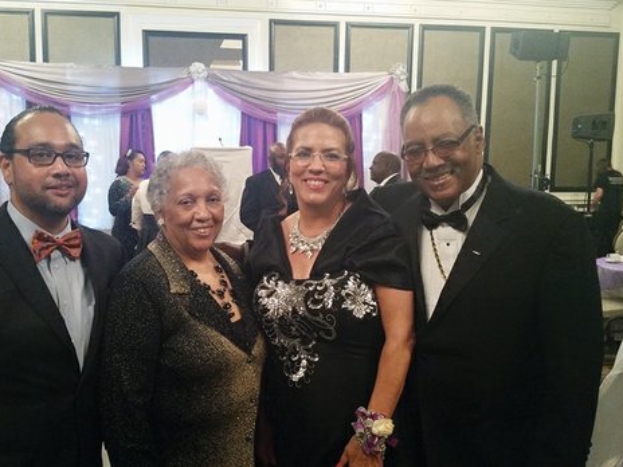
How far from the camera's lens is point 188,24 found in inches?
288

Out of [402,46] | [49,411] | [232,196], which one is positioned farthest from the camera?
[402,46]

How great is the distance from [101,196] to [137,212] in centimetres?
217

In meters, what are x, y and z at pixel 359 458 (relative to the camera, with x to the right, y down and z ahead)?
(0.13, 0.60, 1.48)

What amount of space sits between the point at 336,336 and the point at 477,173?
0.58 meters

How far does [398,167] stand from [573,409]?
11.1 ft

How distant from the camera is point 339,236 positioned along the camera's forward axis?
5.22 feet

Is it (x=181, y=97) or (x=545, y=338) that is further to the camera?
(x=181, y=97)

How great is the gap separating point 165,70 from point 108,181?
5.10ft

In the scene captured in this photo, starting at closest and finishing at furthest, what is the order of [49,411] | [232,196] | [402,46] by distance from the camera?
[49,411] < [232,196] < [402,46]

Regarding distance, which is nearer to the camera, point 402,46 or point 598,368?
point 598,368

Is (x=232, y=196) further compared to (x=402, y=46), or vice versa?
(x=402, y=46)

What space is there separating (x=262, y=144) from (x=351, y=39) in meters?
2.02

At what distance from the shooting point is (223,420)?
4.85ft

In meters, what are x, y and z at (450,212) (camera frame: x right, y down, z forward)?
(0.37, -0.06, 1.52)

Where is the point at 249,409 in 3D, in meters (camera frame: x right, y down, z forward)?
(-0.17, 0.49, 1.53)

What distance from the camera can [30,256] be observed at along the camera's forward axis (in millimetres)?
1357

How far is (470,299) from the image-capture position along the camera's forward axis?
1.43m

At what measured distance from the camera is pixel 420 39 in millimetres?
7970

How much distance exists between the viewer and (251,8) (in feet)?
24.5

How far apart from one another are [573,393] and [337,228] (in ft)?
2.38

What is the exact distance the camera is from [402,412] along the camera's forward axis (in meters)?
1.56

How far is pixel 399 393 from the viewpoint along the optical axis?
151cm
